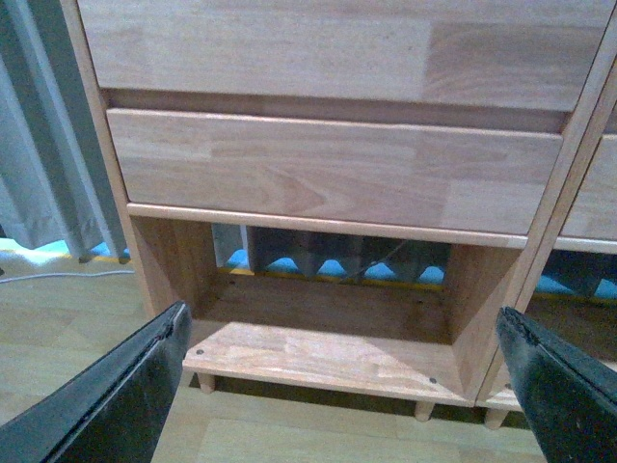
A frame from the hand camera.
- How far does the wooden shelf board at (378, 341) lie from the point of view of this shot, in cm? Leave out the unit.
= 76.1
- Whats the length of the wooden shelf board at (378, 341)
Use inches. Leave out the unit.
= 20.5
